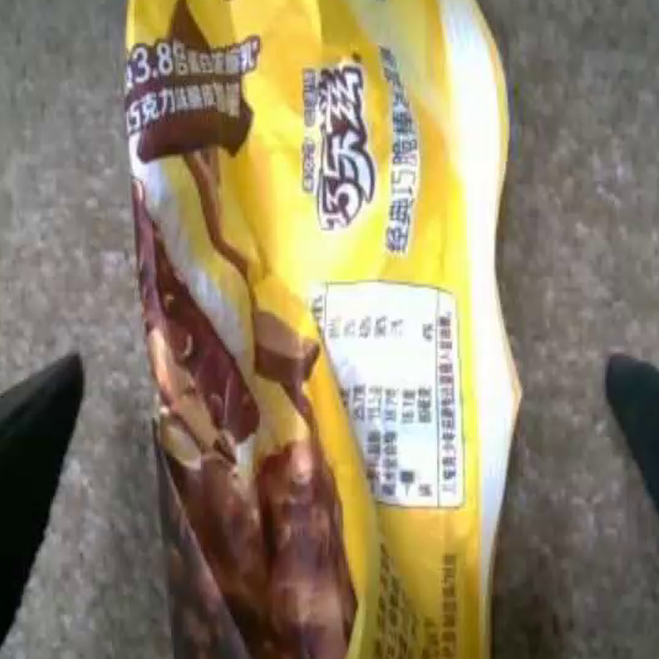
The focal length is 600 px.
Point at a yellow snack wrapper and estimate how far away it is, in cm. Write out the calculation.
Position in the image: (315, 95)
Edge pixels: (149, 349), (503, 333)
Apparent size = √((503 − 149)² + (349 − 333)²) = 354 px
Actual size ≈ 6.6 cm
Depth = focal length × actual size ÷ apparent size = 600 × 6.6 ÷ 354 = 11.2 cm
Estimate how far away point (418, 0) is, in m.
0.128
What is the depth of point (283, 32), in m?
0.123
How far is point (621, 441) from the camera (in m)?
0.119
